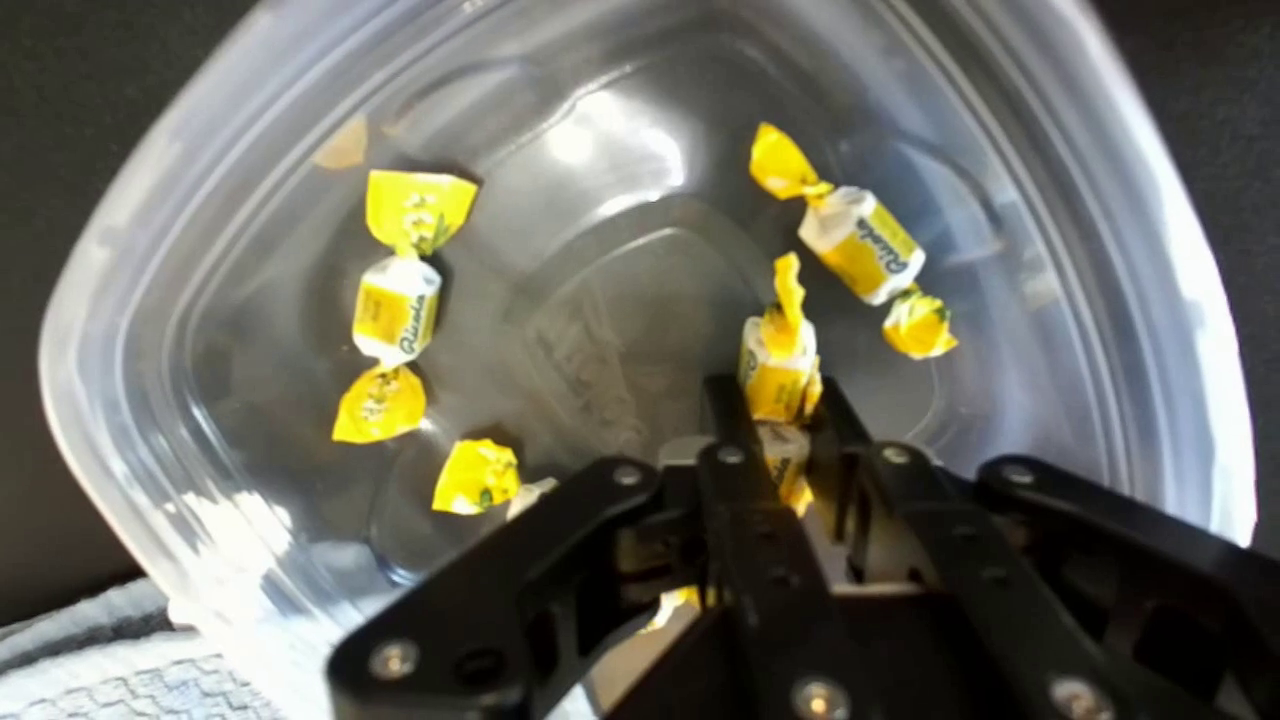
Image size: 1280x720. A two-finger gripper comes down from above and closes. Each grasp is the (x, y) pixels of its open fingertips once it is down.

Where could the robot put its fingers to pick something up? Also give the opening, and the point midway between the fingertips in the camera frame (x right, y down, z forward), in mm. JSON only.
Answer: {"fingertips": [[464, 408], [482, 523]], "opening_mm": 33, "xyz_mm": [-42, 26, 181]}

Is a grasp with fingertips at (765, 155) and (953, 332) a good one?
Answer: No

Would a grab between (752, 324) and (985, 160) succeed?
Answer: Yes

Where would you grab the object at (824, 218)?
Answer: [[785, 298], [939, 178]]

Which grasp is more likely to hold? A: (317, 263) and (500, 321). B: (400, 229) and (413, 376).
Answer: A

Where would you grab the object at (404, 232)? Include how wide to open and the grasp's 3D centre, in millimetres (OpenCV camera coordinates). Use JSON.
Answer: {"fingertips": [[326, 291], [485, 334]], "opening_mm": 37, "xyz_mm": [-54, -11, 166]}

